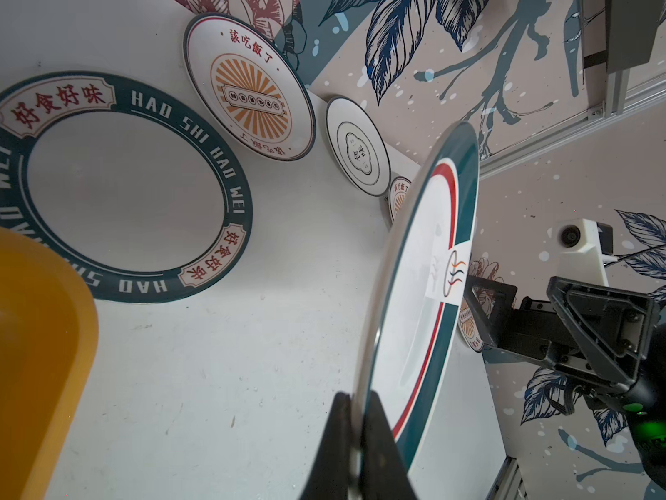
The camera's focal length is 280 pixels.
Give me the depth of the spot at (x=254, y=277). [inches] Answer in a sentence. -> In this image, the depth of the spot at (x=254, y=277) is roughly 12.1 inches.
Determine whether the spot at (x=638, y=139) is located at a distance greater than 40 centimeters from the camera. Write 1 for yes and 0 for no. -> 1
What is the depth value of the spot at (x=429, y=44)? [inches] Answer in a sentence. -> Seen from the camera, the spot at (x=429, y=44) lies at a depth of 17.3 inches.
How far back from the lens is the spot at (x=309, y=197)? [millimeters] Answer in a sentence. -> The z-distance from the camera to the spot at (x=309, y=197) is 395 millimeters.
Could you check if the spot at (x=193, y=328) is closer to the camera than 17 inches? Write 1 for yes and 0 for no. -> 1
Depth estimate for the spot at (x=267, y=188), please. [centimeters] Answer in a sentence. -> Seen from the camera, the spot at (x=267, y=188) lies at a depth of 34.9 centimeters.
